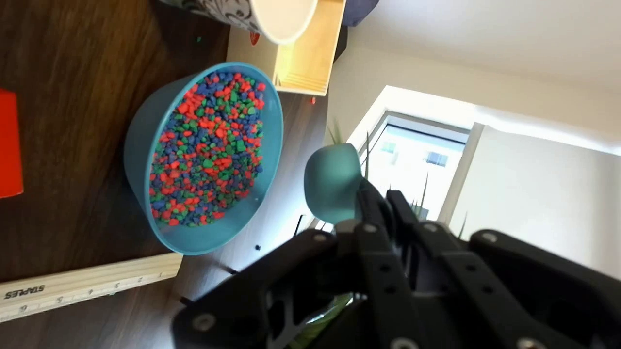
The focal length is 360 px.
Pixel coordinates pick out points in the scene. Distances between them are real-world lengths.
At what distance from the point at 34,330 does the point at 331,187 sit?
0.887 ft

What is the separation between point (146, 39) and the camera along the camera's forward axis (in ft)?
0.931

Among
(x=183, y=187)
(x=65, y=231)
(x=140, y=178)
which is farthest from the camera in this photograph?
(x=183, y=187)

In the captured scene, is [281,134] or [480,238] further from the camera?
[281,134]

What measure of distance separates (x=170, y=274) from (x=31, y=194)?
178 millimetres

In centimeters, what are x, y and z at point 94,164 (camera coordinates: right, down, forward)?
(-17.0, -0.9, 27.8)

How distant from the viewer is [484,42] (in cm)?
152.2

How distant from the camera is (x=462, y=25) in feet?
4.977

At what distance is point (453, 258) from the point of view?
0.102m

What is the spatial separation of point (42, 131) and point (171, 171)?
10.1 cm

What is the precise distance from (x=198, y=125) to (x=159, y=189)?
2.65 inches

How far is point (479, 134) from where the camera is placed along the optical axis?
1469 mm

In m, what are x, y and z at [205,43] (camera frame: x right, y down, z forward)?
(-0.102, -0.126, 0.338)

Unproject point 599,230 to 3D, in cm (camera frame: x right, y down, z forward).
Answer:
(98.7, 18.8, 123.0)

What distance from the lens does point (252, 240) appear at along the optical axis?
0.542m

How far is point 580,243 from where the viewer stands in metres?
1.225

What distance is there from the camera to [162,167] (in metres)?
0.315

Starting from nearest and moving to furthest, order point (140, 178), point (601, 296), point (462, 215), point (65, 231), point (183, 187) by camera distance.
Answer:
point (601, 296) → point (140, 178) → point (65, 231) → point (183, 187) → point (462, 215)

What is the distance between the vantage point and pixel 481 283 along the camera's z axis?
9.1 cm

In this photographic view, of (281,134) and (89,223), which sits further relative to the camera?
(281,134)

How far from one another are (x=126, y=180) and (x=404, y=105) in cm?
147.7

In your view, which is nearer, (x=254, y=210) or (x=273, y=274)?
(x=273, y=274)

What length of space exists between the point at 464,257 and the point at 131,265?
12.76 inches
